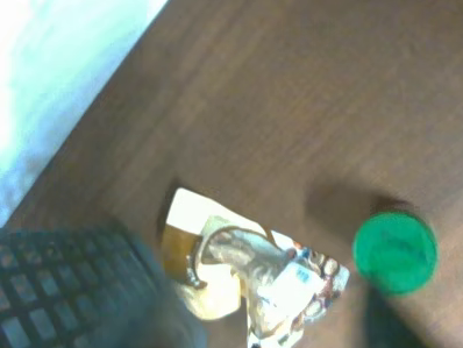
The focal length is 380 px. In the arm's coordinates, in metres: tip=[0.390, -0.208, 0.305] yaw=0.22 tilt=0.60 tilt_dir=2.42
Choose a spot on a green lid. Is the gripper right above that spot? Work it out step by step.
Green lid: pixel (394, 248)
Where the gripper would land: (389, 200)
Offset right in the image: about 0.012 m
Offset up in the image: about -0.032 m
Image right, in the arm's axes = (cos(yaw), sin(yaw)) = (cos(0.22), sin(0.22)) = (0.976, 0.218)
Image up, in the arm's axes = (-sin(yaw), cos(yaw)) = (-0.218, 0.976)
Move = offset right * image right + offset up * image up = 0.012 * (0.976, 0.218) + (-0.032) * (-0.218, 0.976) = (0.019, -0.029) m
New position = tip + move = (0.390, -0.208) + (0.019, -0.029) = (0.409, -0.237) m
Distance to move = sqrt(0.019^2 + (-0.029)^2) = 0.035 m
Lined up (within 0.02 m)? 0.035 >= 0.02, so no
